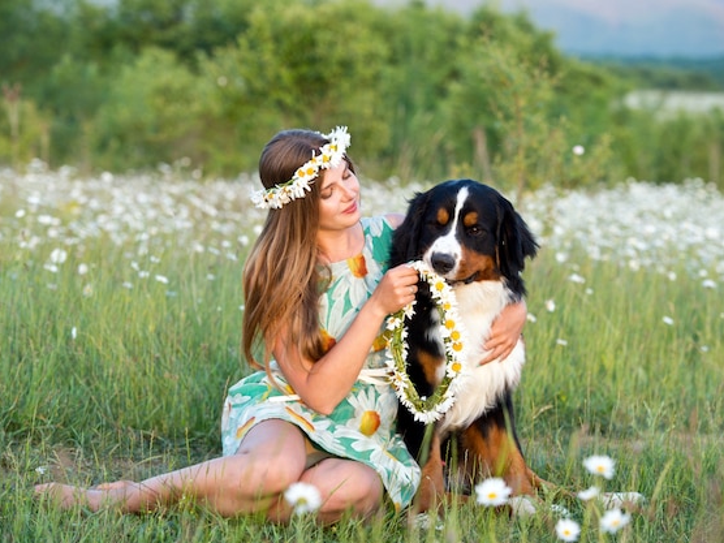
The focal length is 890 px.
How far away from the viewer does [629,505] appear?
112 inches

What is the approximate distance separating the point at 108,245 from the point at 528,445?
3278 mm

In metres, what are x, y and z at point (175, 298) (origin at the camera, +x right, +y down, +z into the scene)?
(-0.99, 0.15, 4.76)

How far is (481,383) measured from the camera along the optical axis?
3228 mm

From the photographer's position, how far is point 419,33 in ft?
85.0

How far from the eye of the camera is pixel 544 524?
2.84 m

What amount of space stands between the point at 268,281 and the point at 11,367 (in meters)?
1.43

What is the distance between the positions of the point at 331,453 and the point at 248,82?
1472cm

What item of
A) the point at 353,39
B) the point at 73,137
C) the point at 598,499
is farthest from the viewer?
the point at 73,137

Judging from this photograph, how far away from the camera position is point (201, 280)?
5.05 meters

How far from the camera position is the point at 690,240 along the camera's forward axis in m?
6.58

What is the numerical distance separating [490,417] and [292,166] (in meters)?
1.15

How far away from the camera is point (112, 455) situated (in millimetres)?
3605

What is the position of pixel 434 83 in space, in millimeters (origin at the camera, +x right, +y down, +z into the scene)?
(1906, -4946, 23591)

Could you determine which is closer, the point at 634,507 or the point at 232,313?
the point at 634,507

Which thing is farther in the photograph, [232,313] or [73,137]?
[73,137]

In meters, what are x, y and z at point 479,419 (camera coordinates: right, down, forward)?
(0.43, 0.54, 3.25)

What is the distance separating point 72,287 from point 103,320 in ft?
2.25

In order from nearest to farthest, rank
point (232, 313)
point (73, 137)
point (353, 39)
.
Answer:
1. point (232, 313)
2. point (353, 39)
3. point (73, 137)

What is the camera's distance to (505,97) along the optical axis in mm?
5991

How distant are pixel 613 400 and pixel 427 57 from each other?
825 inches

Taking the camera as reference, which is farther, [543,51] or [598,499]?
[543,51]

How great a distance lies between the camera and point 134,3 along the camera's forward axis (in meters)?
44.4
